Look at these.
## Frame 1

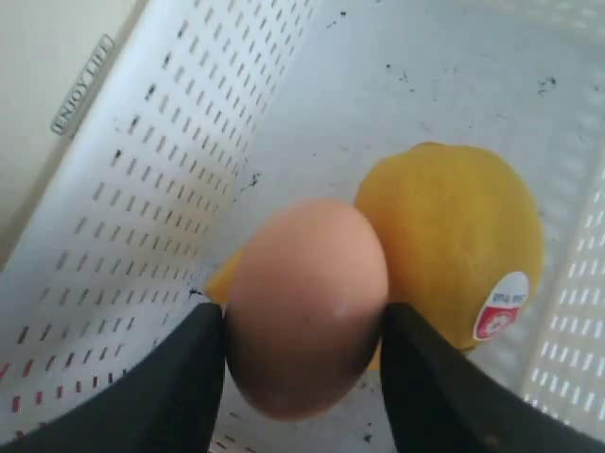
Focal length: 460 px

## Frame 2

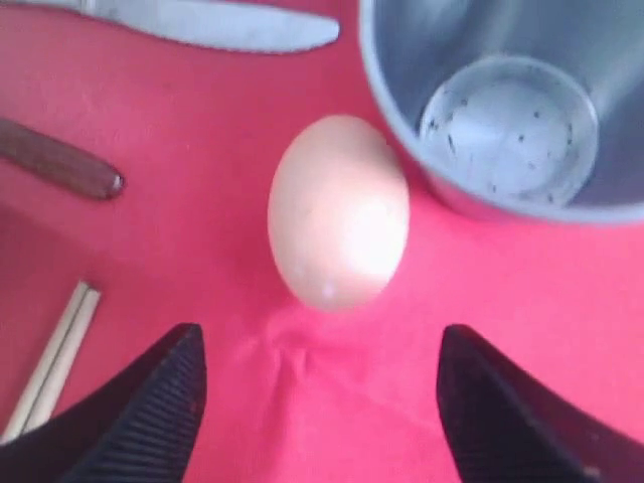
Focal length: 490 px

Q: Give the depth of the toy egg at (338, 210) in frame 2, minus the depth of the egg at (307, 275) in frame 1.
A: 2.8 centimeters
